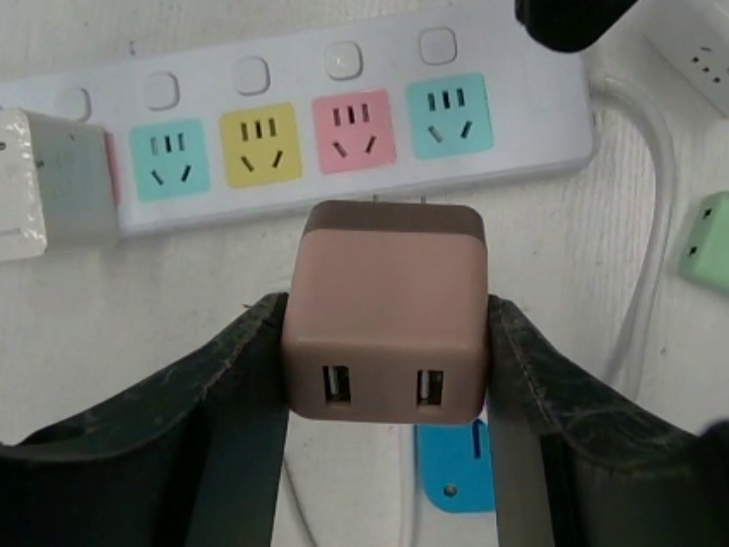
Zoomed in at the top of this image and scrolling down, which of the plug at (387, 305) or the power strip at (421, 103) comes into view first?
a) the power strip
b) the plug
-> a) the power strip
If the lens is focused on the plug, should I tell the photographer to turn the focus nearer or farther to sharpen the power strip?
a) farther
b) nearer
-> a) farther
If someone wrongly assumed the power strip and the plug were equally far from the camera, would they overestimate or underestimate how big the plug is compared with the power strip?
a) overestimate
b) underestimate
-> a) overestimate
Trimming the image from the bottom edge upward, which of the power strip or the plug stays visible longer?
a) the plug
b) the power strip
-> b) the power strip
